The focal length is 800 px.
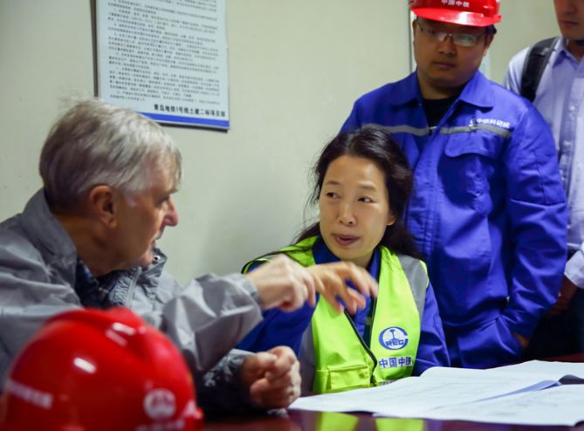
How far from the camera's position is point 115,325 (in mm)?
639

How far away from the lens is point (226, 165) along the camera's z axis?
7.95 feet

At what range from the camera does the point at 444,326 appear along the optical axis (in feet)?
7.68

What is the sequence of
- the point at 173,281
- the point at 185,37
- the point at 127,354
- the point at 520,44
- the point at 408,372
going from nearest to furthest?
the point at 127,354 → the point at 173,281 → the point at 408,372 → the point at 185,37 → the point at 520,44

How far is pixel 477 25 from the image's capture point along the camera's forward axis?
2361mm

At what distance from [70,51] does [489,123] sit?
1.21 metres

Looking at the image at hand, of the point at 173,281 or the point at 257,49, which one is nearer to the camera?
the point at 173,281

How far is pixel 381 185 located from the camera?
2.14m

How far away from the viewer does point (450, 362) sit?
7.53 ft

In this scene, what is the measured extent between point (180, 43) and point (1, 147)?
24.0 inches

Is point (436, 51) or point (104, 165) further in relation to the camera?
point (436, 51)

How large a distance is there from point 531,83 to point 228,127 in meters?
1.07

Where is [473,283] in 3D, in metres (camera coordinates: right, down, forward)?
(0.53, 0.20, 2.31)

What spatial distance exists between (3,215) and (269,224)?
890 mm

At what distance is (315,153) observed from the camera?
269 cm

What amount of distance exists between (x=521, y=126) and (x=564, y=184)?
1.03 ft

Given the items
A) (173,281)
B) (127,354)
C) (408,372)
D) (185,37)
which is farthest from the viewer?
(185,37)

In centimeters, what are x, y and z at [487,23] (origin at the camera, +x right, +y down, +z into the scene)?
(58, -57, 237)

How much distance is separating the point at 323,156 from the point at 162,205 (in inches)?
42.0

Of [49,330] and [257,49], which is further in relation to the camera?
[257,49]

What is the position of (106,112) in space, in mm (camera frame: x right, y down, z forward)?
(-276, -152, 1187)

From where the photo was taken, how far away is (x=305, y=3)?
8.75ft

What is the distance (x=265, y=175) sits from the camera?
2547 mm
